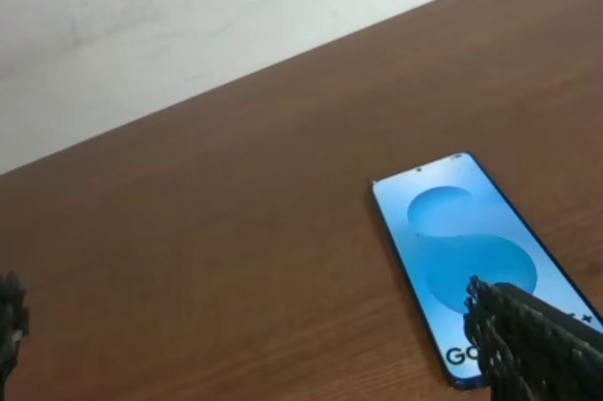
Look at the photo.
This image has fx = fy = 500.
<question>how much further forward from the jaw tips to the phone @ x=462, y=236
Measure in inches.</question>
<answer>About 6.6in</answer>
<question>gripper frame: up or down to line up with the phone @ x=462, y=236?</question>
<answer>Down</answer>
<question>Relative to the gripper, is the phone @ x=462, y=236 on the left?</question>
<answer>No</answer>
